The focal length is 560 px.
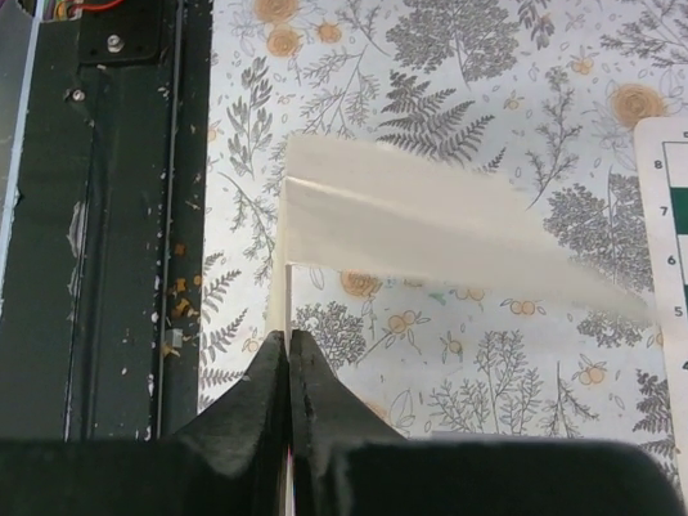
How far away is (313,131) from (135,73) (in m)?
0.161

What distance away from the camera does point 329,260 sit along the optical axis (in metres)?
0.410

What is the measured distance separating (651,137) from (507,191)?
0.119 metres

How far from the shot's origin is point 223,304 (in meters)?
0.397

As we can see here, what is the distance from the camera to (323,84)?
1.498 ft

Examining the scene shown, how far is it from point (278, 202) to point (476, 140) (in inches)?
6.28

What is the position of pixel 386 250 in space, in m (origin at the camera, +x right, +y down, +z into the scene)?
(0.030, -0.005, 0.412)

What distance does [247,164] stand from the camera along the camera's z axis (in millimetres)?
433

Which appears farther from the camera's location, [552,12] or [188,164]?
[552,12]

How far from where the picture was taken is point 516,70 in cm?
46.1

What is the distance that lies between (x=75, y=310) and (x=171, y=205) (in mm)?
107

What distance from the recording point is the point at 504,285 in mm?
404

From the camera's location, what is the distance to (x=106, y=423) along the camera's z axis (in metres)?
0.366

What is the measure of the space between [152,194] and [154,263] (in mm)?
56

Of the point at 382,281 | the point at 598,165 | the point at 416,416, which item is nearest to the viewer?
the point at 416,416

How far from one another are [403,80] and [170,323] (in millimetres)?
265

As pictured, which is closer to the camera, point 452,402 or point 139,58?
point 452,402

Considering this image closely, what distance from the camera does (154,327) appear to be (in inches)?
15.36

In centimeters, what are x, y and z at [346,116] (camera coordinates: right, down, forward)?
(0.1, -11.2, 44.7)

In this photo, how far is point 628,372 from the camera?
0.385m

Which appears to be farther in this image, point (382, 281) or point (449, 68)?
point (449, 68)

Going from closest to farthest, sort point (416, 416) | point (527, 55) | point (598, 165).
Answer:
point (416, 416)
point (598, 165)
point (527, 55)

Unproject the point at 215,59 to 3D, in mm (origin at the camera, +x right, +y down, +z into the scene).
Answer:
(-109, -166, 463)
